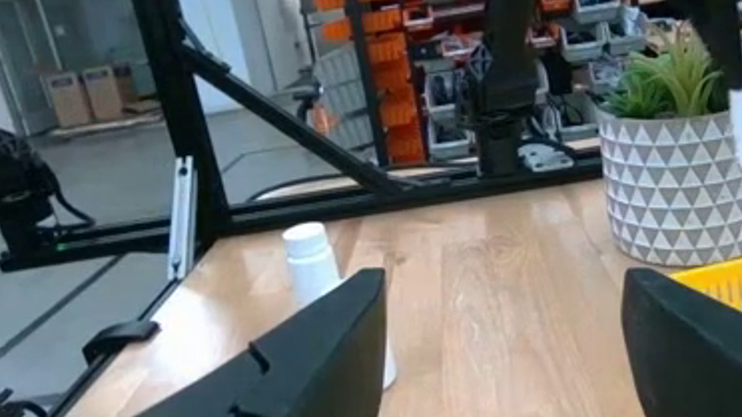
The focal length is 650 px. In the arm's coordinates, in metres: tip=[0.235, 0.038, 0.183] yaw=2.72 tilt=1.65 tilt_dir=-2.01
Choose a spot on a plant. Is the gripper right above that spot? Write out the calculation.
Plant: at (669, 82)
Going straight down, the gripper lands: below the picture
Error right in the picture: about 0.162 m
Error up in the picture: about 0.408 m
Picture right, in the arm's axes = (cos(yaw), sin(yaw)) = (cos(2.72), sin(2.72)) = (-0.912, 0.409)
Picture up, in the arm's axes = (-sin(yaw), cos(yaw)) = (-0.409, -0.912)
Move = error right * picture right + error up * picture up = 0.162 * (-0.912, 0.409) + 0.408 * (-0.409, -0.912) = (-0.315, -0.306) m
Goal = tip + move = (0.235, 0.038) + (-0.315, -0.306) = (-0.080, -0.268) m
Distance to move = sqrt((-0.315)^2 + (-0.306)^2) = 0.439 m
Lined up (within 0.02 m)? 0.439 >= 0.02, so no
